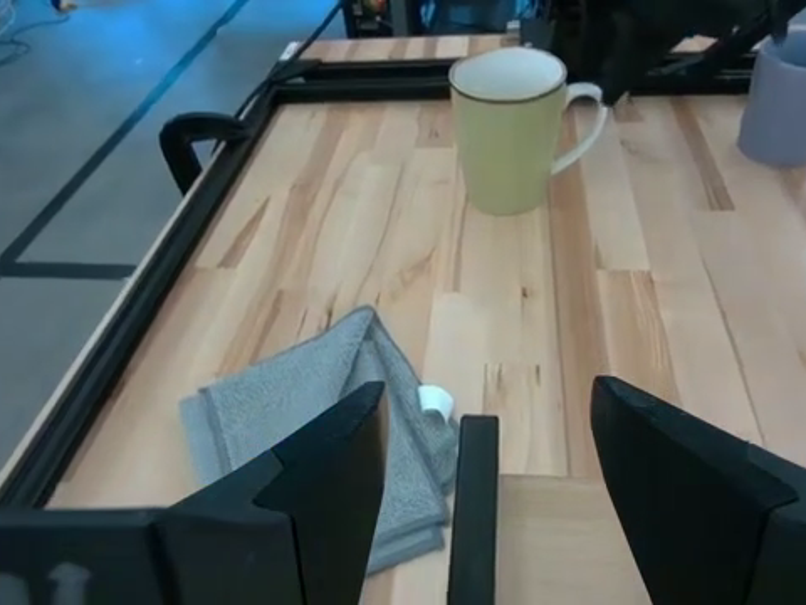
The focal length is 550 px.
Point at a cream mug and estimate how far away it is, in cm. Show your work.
Pixel: (511, 94)
Opposite edges: (517, 48), (544, 198)
Size in pixels = sqrt((544 - 517)^2 + (198 - 48)^2) = 152 px
Actual size: about 13.1 cm
Distance from the camera = focal length * actual size / size in pixels = 550 * 13.1 / 152 = 47.4 cm
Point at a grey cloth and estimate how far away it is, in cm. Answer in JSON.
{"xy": [247, 410], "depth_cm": 35.6}
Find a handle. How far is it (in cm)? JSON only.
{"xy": [583, 91], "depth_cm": 46.1}
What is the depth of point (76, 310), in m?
1.638
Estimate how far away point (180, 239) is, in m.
0.503
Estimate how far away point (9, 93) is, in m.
2.722
